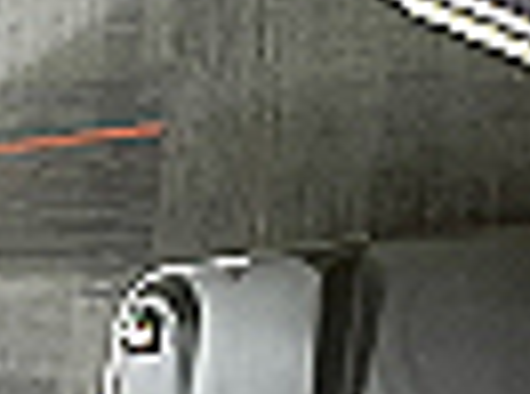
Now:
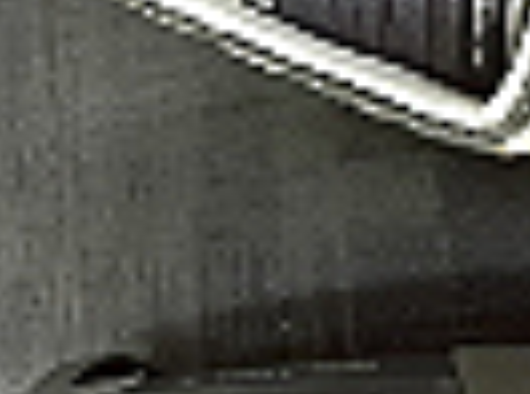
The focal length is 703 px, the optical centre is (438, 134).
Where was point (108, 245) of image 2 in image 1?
[295, 175]
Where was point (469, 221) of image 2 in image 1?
out of view
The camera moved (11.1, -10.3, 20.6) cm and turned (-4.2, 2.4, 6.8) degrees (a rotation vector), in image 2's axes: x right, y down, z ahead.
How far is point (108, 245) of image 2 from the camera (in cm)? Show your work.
In image 1: (295, 175)
Lens distortion: small
Without the rotation = (295, 175) rotated by (4.2, -2.4, -6.8) degrees = (267, 142)
Disparity in x = 267 − 108 = 159 px
Pixels from centre = 267 − 438 = -171 px
Depth = (focal length × move right − pixels from centre × move ahead) ÷ disparity = (703 × 11.1 − (-171) × 20.6) ÷ 159 = (7803.3 − (-3522.6)) ÷ 159 = 11325.9 ÷ 159 = 71.2 cm
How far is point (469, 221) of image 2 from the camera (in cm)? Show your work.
In image 1: out of view, so can't triangulate
Depth ≈ 54.0 cm
